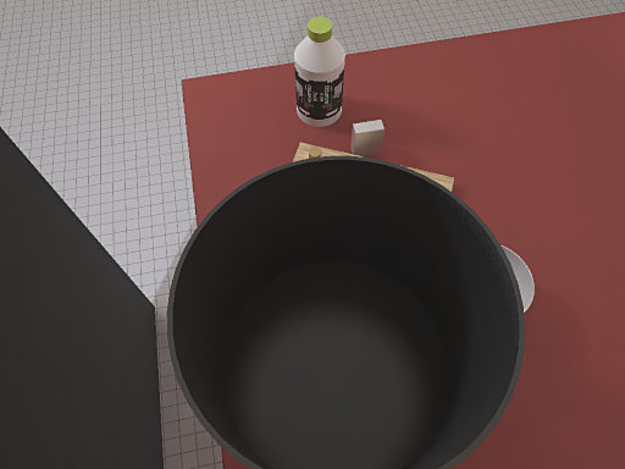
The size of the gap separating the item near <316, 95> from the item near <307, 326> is 20.7 cm.
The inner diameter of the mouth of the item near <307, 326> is 25.2 cm.
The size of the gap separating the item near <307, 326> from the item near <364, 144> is 15.4 cm.
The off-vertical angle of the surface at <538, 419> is 90°.
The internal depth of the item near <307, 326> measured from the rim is 19.7 cm.
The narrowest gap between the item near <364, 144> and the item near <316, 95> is 5.1 cm.
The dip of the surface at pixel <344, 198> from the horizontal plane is 90°.
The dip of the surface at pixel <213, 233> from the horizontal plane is 90°.
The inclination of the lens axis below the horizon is 62°.
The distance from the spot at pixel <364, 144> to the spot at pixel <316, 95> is 9.0 cm.
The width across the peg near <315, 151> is 1.6 cm.
